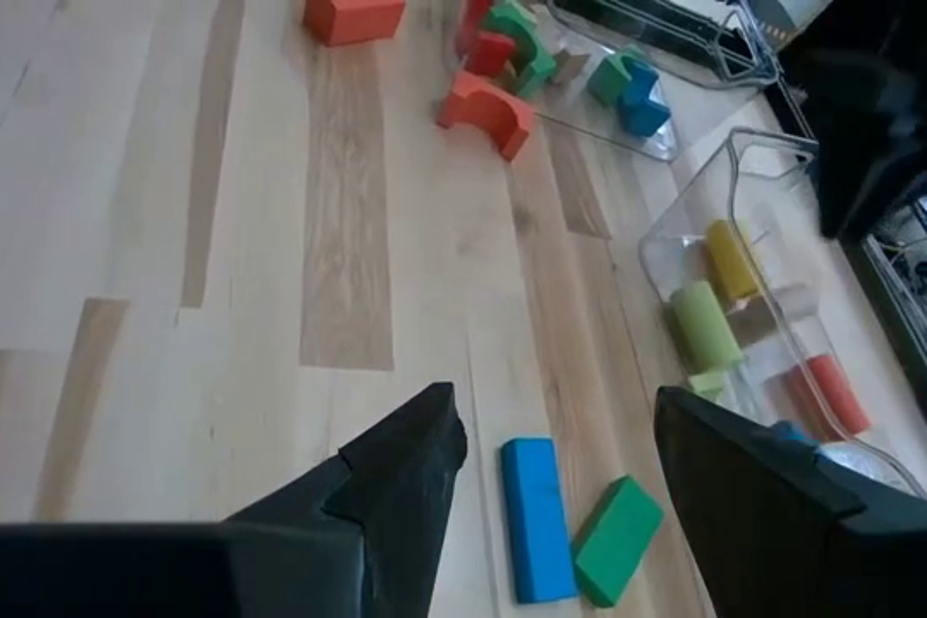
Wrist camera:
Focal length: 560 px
> What about the blue bar at 531,517, within 40 centimetres of the jaw tips? Return JSON.
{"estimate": true}
